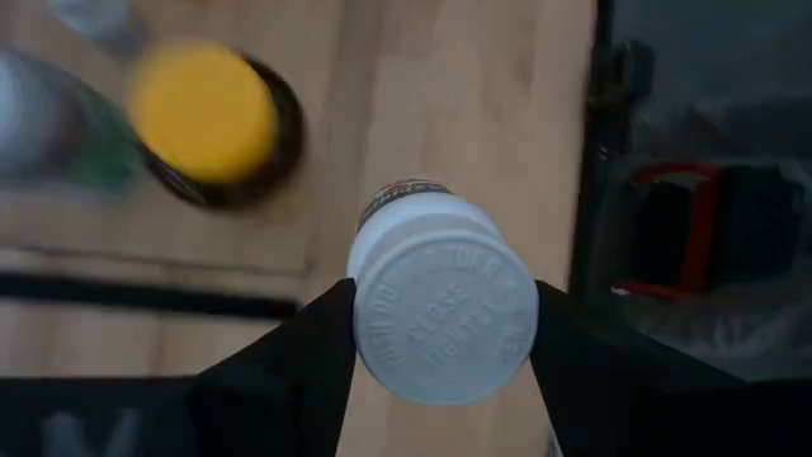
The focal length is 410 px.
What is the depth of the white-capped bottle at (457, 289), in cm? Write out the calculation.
True size ≈ 4.1 cm
Endpoints: (354, 302), (533, 280)
Size in pixels = √((533 - 354)² + (302 - 280)²) = 180 px
Depth = focal length × true size / size in pixels = 410 × 4.1 / 180 = 9.3 cm
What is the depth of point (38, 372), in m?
0.290
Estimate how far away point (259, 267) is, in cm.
29.7
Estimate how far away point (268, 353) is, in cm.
6.6
